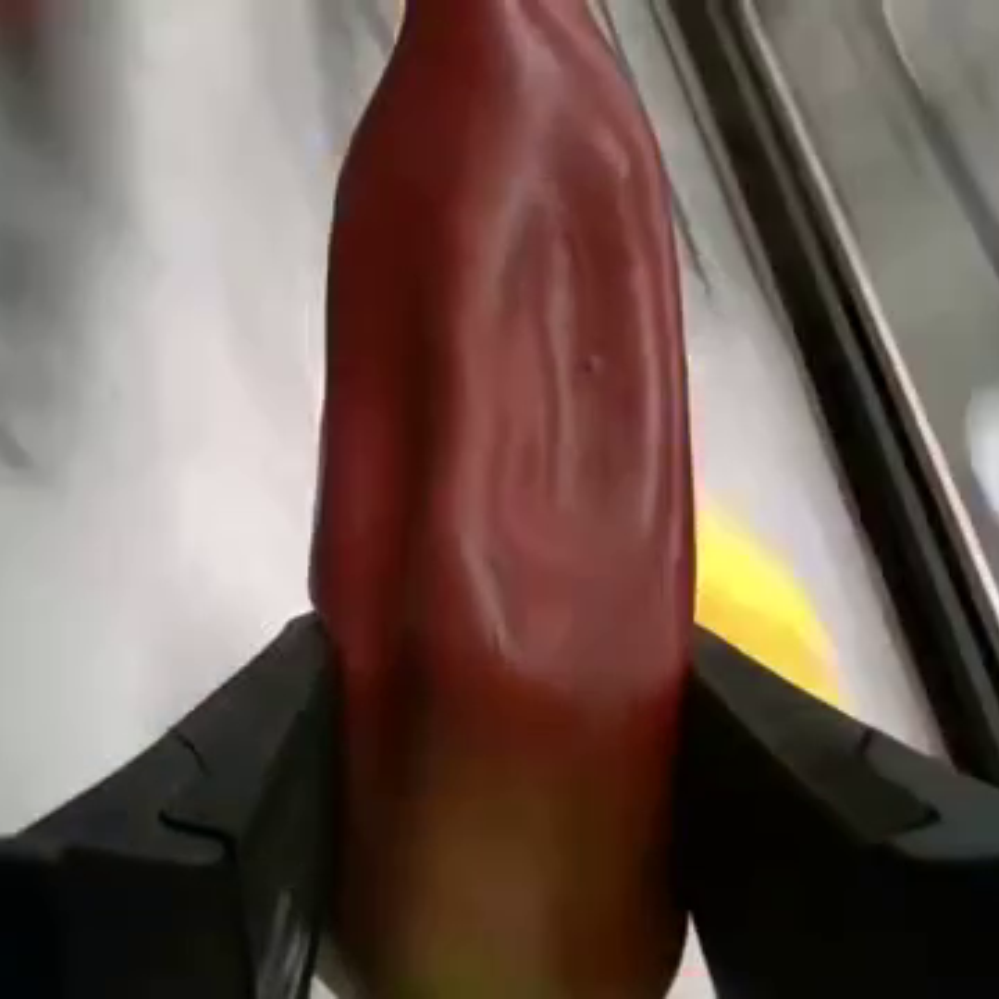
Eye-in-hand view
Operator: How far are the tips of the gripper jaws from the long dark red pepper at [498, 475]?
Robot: 2.9 cm
